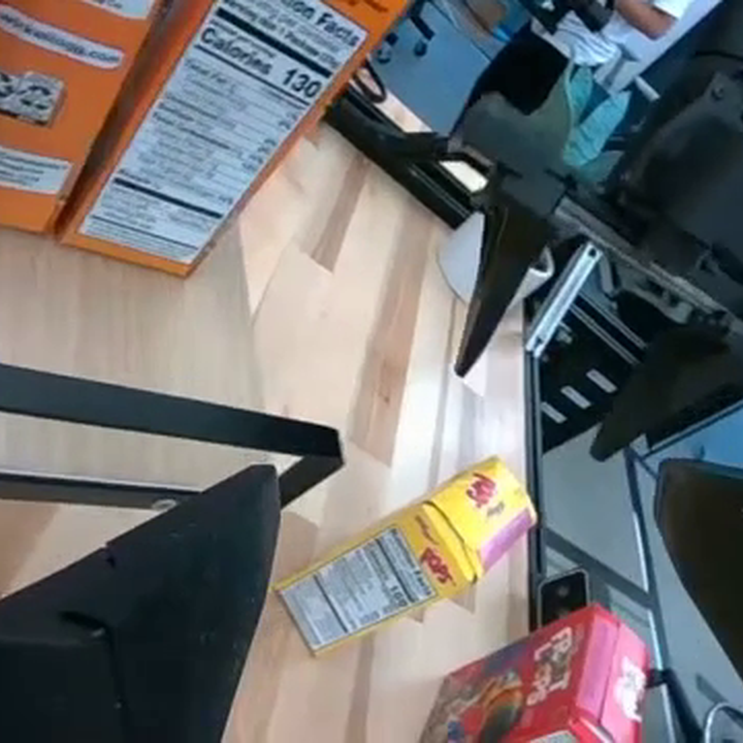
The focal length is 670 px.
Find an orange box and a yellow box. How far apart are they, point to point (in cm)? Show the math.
Orange box: pixel (259, 58), depth ~ 16.5 cm
Yellow box: pixel (409, 564), depth ~ 31.2 cm
Gap in the image plane ~ 17.0 cm
Depth gap = 31.2 - 16.5 = 14.7 cm
Total distance = sqrt(gap in the image plane**2 + depth gap**2) = sqrt(17.0**2 + 14.7**2) = 22.5 cm
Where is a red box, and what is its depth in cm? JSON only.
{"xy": [556, 690], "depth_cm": 32.5}
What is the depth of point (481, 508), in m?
0.32
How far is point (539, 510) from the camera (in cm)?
59.3
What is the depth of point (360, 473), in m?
0.47
